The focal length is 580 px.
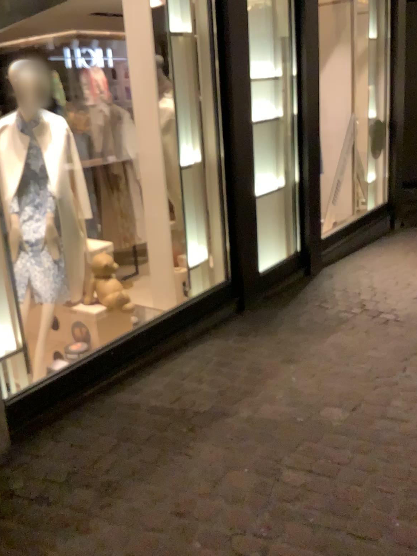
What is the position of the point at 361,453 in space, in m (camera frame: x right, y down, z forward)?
(0.61, 0.70, 2.37)

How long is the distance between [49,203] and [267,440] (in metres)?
1.90

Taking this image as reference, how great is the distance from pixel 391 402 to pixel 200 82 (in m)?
2.25

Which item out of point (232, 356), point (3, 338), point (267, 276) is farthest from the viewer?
point (267, 276)

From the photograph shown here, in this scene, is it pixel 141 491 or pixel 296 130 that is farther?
pixel 296 130

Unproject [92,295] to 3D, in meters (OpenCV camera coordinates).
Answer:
(-0.73, 0.11, 3.65)

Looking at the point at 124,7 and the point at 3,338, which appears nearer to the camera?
the point at 3,338

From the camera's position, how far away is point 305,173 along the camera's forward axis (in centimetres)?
455

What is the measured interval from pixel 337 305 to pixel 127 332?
1566 millimetres

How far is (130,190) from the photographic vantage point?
4.87m

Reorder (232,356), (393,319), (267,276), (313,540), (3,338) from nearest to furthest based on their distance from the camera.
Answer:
(313,540) → (3,338) → (232,356) → (393,319) → (267,276)

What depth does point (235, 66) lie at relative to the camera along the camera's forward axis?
11.7 ft

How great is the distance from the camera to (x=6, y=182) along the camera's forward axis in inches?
130

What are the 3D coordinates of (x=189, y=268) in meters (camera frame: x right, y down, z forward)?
(-0.14, -0.07, 4.18)

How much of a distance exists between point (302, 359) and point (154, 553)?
61.7 inches

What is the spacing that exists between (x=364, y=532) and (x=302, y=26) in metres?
3.53

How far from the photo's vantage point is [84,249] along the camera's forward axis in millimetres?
3533

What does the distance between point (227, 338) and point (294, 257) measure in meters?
1.44

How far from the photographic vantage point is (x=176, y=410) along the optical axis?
2726mm

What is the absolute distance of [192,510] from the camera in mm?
2065

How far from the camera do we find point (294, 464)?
2.31 m

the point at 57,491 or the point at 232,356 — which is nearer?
the point at 57,491

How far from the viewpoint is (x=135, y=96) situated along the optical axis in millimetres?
3940
